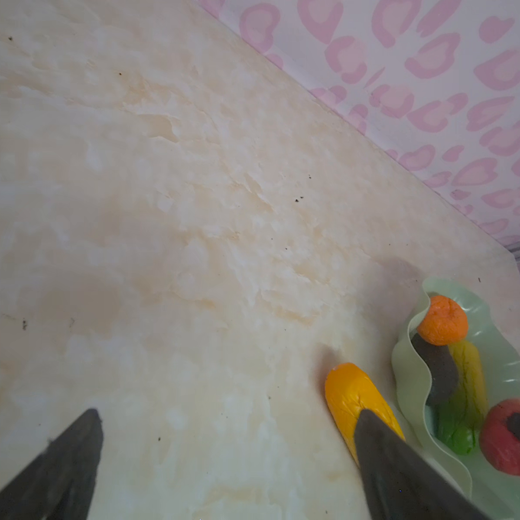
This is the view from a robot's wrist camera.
> If I push the yellow-green oblong fruit at pixel <463, 412> from its left side, will it move away from the centre or toward the centre of the photo?
away from the centre
> If the yellow-green oblong fruit at pixel <463, 412> slid sideways at a constant speed, which way, right or left, would get it out of the photo later?
left
> Suppose the small orange at pixel <443, 327> and the orange-yellow oblong fruit at pixel <353, 394> swapped spots. In the image, which side of the small orange at pixel <443, 327> would the orange-yellow oblong fruit at pixel <353, 394> then be on: right or left?
right
> After mirroring the image left-to-right, on which side of the gripper, right or left, would the small orange at pixel <443, 327> sit?
left
